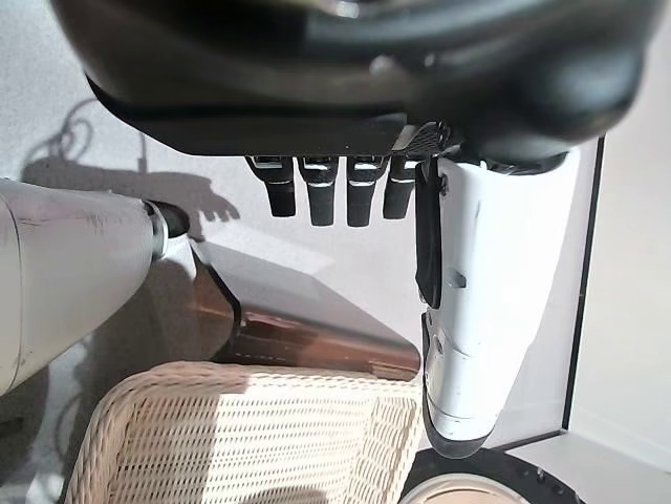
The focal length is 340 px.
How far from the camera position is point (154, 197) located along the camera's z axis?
586 millimetres

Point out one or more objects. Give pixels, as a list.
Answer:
- dark brown stand [315, 340]
